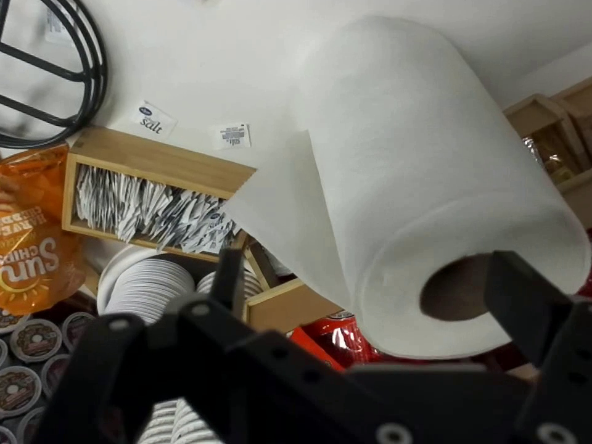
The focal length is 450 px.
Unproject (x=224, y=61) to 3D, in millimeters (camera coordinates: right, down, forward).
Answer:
(-66, -147, 414)

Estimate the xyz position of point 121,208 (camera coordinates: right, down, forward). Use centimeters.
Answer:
(-16.5, -1.3, 42.1)

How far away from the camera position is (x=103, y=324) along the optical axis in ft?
0.344

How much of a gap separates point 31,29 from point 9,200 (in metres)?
0.155

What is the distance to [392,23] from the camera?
1.274 feet

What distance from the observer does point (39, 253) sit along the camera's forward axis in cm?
43.4

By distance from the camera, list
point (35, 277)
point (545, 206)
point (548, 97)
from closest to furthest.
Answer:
point (545, 206), point (35, 277), point (548, 97)

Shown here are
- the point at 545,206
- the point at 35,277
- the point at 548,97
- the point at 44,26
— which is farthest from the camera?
the point at 548,97

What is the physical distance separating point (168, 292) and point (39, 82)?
0.795 feet

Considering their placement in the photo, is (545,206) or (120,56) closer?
(545,206)

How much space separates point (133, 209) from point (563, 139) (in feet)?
1.339

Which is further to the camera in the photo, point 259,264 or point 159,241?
point 259,264

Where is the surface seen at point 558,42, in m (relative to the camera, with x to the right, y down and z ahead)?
(0.245, -0.168, 0.435)

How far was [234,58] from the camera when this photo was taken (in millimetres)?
414

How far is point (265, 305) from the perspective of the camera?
1.339 ft

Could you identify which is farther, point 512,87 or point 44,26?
point 512,87

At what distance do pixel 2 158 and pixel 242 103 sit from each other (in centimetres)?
25.3

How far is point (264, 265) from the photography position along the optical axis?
50.2 cm

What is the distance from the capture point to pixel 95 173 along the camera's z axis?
416mm

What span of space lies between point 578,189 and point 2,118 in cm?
51.4

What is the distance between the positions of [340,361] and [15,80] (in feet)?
1.253

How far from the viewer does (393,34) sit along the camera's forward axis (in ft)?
1.190

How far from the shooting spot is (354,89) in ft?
0.989
